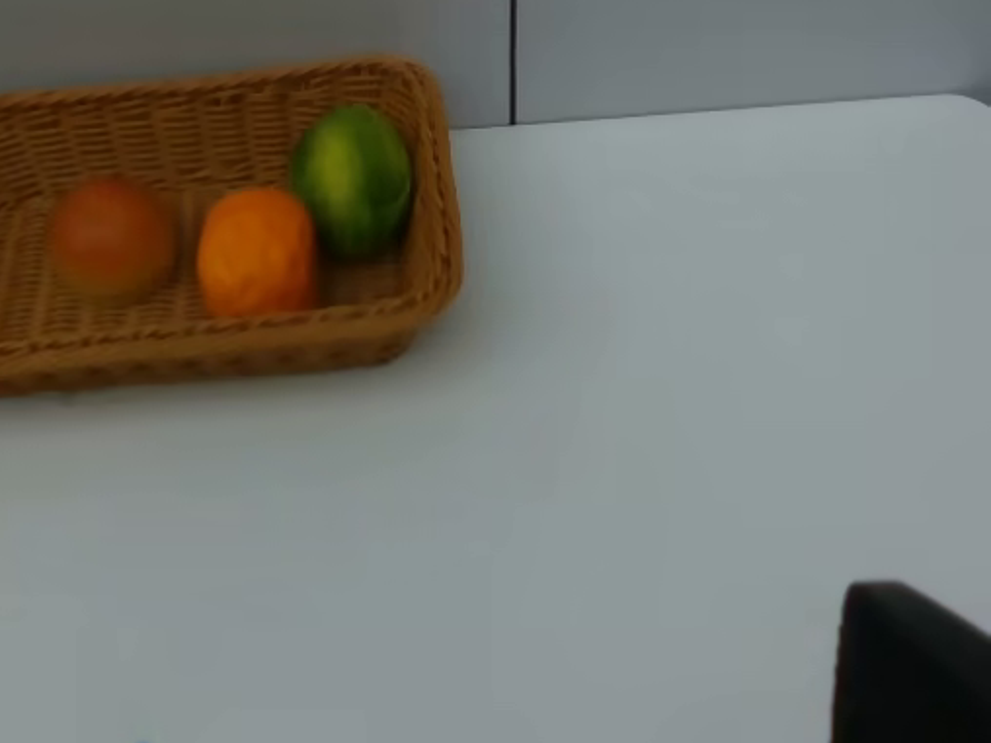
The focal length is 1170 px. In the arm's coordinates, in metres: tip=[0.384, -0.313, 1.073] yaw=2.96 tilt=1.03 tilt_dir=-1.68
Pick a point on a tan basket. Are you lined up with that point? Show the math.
Tan basket: pixel (135, 350)
Spot straight below the gripper: below the image
Error right in the image ≈ -0.143 m
Error up in the image ≈ 0.270 m
Image right, in the arm's axes = (cos(yaw), sin(yaw)) = (cos(2.96), sin(2.96)) = (-0.984, 0.181)
Image up, in the arm's axes = (-sin(yaw), cos(yaw)) = (-0.181, -0.984)
Move = error right * image right + error up * image up = -0.143 * (-0.984, 0.181) + 0.270 * (-0.181, -0.984) = (0.092, -0.292) m
New position = tip + move = (0.384, -0.313) + (0.092, -0.292) = (0.476, -0.605) m
Distance to move = sqrt(0.092^2 + (-0.292)^2) = 0.306 m
Lined up (within 0.02 m)? 0.306 >= 0.02, so no
